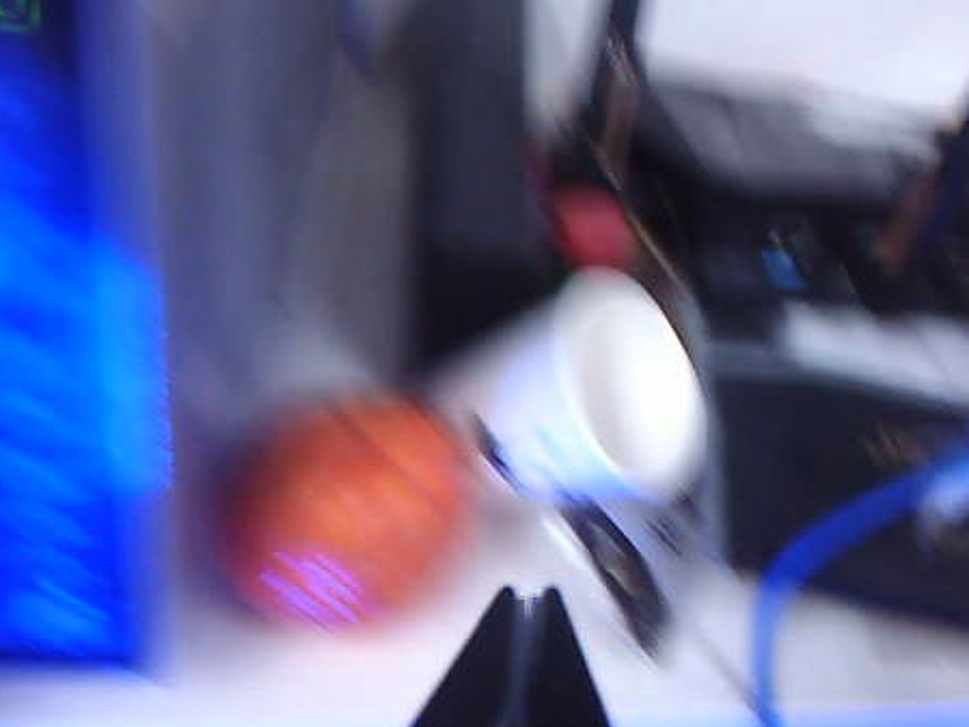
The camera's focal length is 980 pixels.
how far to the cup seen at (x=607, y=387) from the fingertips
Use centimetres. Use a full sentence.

From the fingertips, the distance to the cup seen at (x=607, y=387) comes to 24.5cm.

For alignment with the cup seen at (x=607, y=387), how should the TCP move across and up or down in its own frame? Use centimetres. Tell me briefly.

Move the gripper 0.1cm to the right and 14.5cm down.

